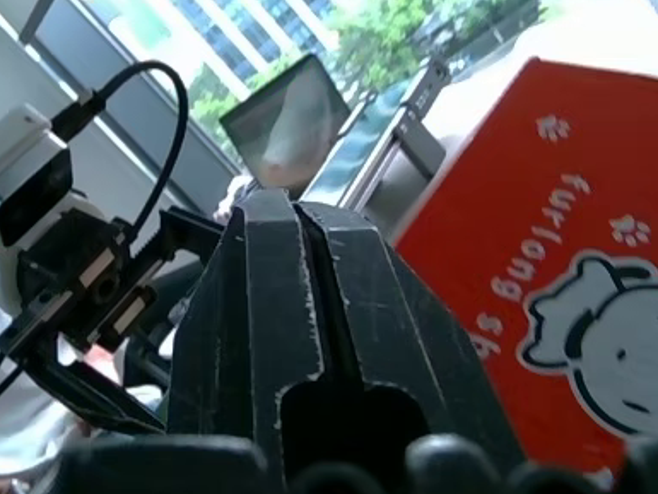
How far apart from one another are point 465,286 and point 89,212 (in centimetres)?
18.1

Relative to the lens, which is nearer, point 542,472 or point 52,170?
point 542,472

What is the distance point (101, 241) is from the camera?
28.6 cm

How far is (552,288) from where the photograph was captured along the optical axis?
0.19m

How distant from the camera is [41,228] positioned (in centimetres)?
28.8

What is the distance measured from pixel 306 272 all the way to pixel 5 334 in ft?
0.77

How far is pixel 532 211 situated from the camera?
0.20 m

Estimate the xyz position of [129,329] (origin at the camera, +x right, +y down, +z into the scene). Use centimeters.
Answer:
(-9.5, 3.9, 31.6)

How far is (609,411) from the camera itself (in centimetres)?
17.0

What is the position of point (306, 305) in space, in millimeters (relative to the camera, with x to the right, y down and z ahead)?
(-2, 6, 71)

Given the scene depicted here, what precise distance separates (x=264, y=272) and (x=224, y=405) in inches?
0.61

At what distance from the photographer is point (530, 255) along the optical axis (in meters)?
0.20

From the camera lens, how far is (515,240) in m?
0.20

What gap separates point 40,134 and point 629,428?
0.24m

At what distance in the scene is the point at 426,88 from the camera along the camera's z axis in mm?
769

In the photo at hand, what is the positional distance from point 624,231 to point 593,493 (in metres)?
0.14

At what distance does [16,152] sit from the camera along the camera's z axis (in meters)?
0.27

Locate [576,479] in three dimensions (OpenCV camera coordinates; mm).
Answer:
(21, 19, 61)

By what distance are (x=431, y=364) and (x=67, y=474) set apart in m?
0.04
